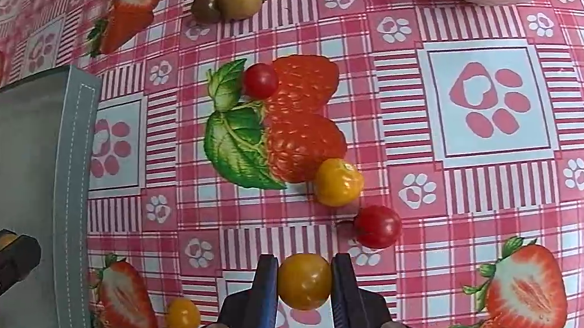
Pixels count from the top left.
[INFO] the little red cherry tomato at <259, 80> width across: 0.8 in.
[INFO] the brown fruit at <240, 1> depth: 7.5 in.
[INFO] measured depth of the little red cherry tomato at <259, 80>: 7.2 in.
